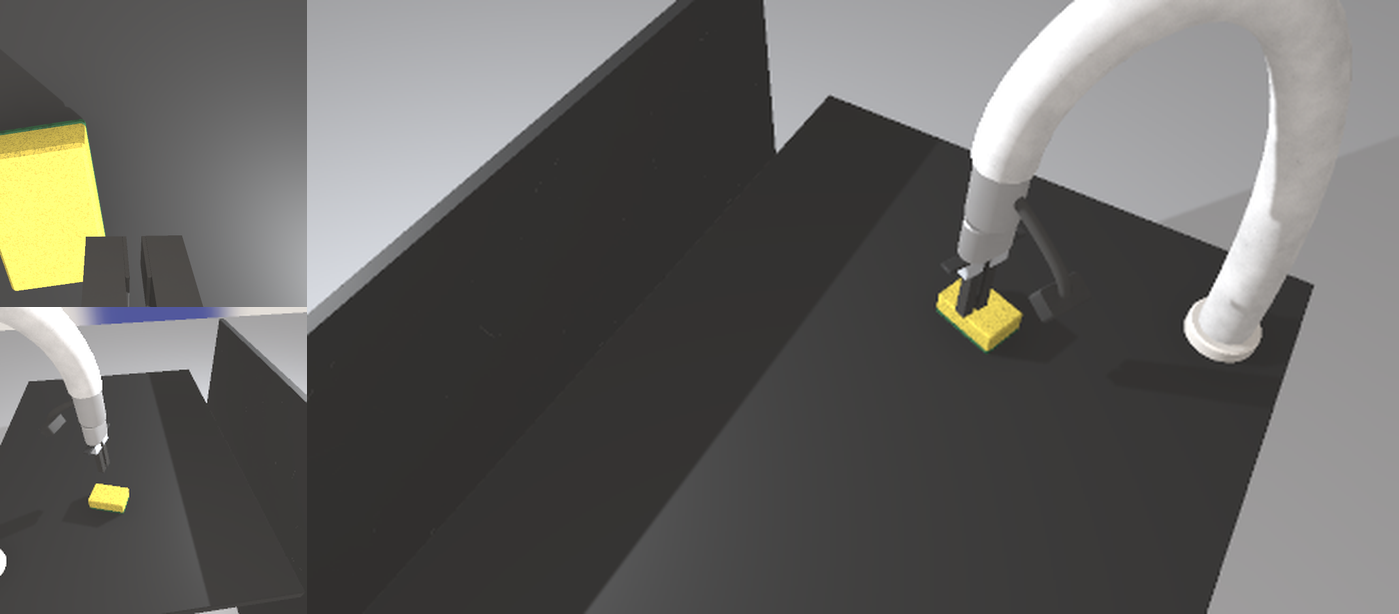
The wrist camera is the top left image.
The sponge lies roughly 6.6 cm from the fingertips.
